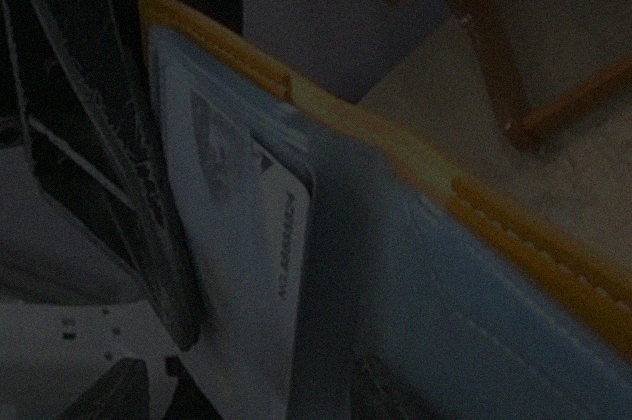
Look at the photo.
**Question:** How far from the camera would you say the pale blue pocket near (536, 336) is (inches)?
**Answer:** 4 in

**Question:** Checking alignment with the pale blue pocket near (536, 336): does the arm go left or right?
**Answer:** right

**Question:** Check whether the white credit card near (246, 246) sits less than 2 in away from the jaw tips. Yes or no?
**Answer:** yes

